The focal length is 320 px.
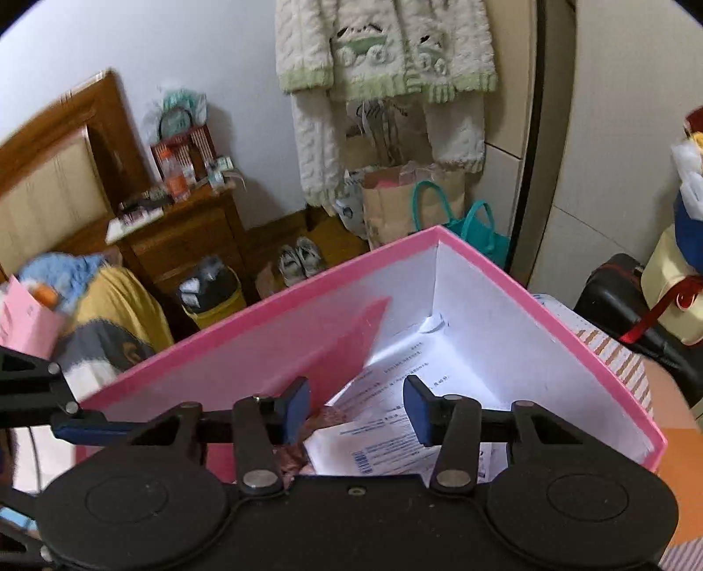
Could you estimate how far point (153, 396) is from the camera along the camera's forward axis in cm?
18.2

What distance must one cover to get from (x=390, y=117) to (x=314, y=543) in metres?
1.358

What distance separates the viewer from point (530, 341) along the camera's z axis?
180 mm

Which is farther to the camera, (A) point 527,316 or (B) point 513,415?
(A) point 527,316

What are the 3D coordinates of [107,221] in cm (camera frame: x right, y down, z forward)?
(-90.6, -32.3, 91.6)

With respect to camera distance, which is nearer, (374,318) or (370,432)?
(370,432)

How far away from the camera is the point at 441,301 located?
0.871 ft

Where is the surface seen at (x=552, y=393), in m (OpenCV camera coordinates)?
(0.124, 0.053, 0.175)

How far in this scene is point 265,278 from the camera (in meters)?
1.191

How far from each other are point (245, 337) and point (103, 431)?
10.6 centimetres

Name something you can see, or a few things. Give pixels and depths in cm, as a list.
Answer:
- fuzzy sweater (387,48): 55.9 cm
- papers (396,422): 20.6 cm

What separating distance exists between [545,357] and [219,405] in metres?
0.224

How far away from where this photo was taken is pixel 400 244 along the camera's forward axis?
0.213m

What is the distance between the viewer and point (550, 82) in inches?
24.51

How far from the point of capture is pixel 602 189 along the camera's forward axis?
0.553 metres

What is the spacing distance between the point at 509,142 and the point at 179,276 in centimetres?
117.5

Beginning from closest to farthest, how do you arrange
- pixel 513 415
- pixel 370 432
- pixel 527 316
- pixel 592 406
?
pixel 513 415, pixel 592 406, pixel 527 316, pixel 370 432

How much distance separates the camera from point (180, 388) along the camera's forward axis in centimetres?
19.2
